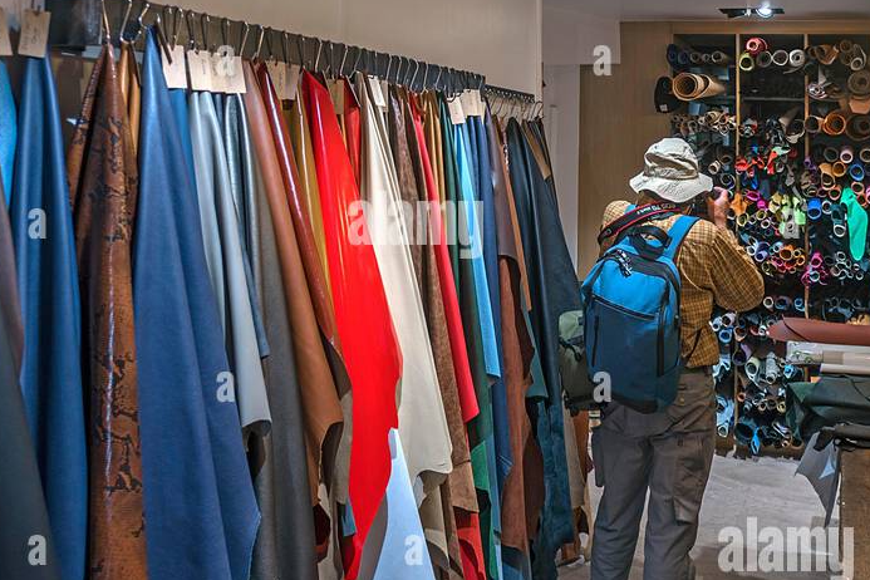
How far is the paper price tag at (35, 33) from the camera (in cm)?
174.6
